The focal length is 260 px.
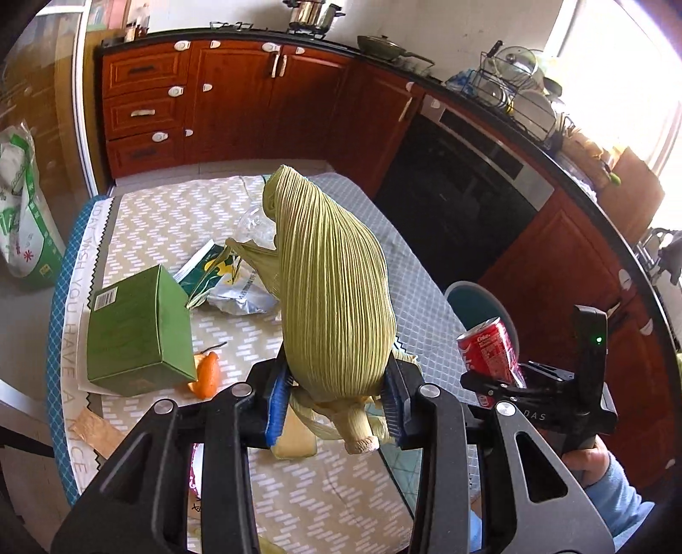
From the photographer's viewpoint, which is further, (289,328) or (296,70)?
(296,70)

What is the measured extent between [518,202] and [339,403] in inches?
30.31

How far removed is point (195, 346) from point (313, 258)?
0.736 ft

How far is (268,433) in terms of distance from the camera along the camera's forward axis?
0.06 m

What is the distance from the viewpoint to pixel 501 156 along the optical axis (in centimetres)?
60.0

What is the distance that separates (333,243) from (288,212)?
0.02m

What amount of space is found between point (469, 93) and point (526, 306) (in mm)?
895

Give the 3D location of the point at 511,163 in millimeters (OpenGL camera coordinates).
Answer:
(517, 329, -577)

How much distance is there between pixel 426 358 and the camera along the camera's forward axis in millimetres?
320

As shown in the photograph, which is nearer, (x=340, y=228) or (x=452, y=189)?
(x=340, y=228)

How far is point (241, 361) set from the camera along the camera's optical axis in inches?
10.05

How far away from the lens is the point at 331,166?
143.9 centimetres

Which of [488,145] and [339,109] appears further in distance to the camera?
[339,109]

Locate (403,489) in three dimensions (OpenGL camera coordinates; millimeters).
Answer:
(76, -228, -205)

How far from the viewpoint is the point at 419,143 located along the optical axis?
2.838 feet

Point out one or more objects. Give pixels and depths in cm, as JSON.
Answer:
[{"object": "green box", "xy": [137, 333], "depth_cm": 15.9}, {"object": "green corn husk", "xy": [333, 290], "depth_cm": 9.0}, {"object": "snack wrapper", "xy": [239, 286], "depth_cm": 30.9}]

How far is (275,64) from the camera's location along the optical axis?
33.91 inches

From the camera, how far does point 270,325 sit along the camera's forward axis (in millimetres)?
292
